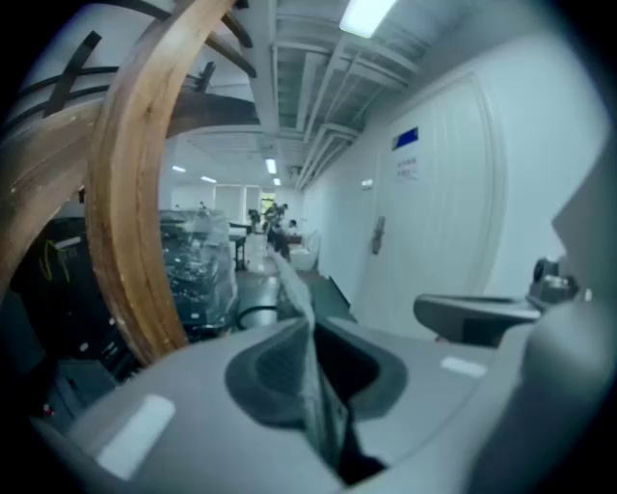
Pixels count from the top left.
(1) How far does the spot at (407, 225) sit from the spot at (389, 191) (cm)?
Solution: 36.6 centimetres
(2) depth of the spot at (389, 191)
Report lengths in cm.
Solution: 109.3 centimetres
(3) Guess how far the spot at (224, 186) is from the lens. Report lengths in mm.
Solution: 4148 millimetres
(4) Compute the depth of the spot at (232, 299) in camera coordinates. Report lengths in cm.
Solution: 120.1 centimetres
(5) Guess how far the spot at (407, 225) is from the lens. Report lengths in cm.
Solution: 90.9 centimetres
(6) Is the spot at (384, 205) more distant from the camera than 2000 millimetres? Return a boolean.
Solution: false
